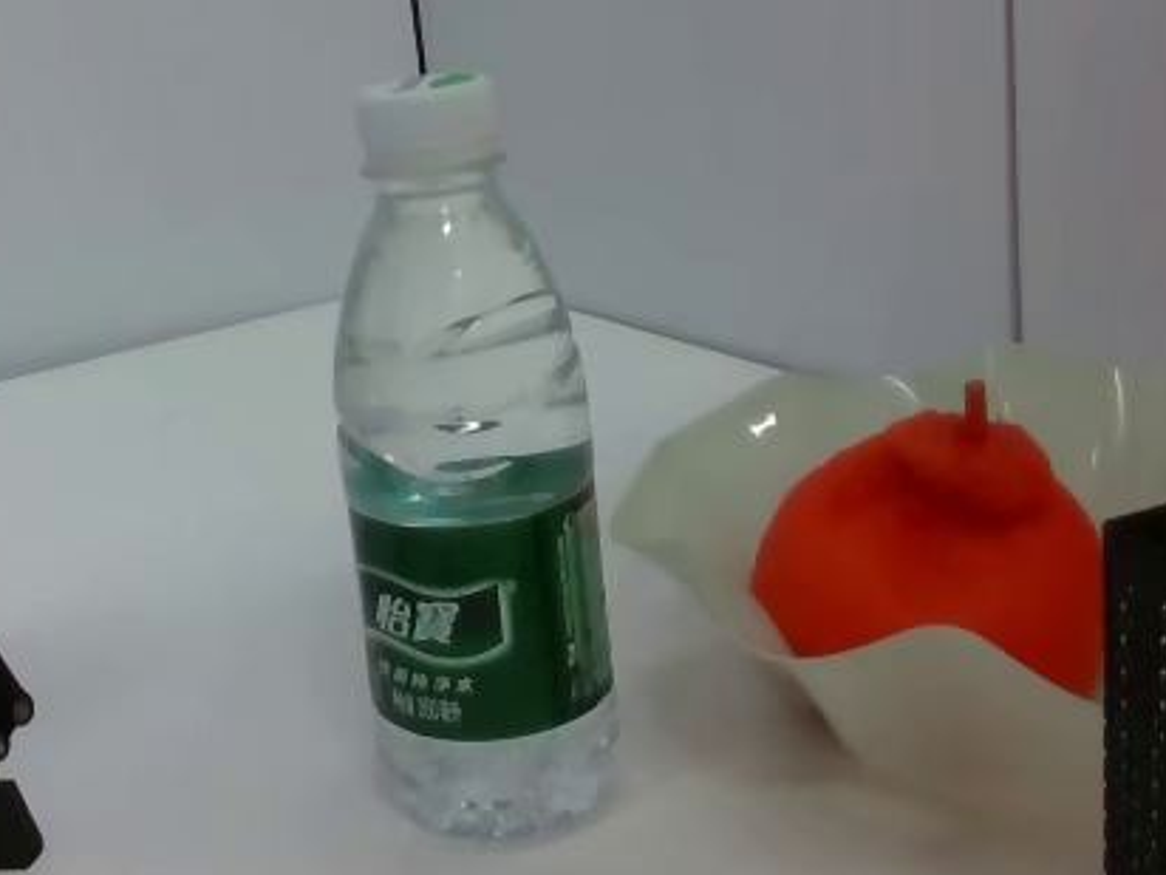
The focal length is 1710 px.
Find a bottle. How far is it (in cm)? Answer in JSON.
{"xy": [474, 513], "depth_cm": 38.8}
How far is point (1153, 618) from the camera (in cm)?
26.6
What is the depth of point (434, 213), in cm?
38.4
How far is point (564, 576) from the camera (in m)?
0.396
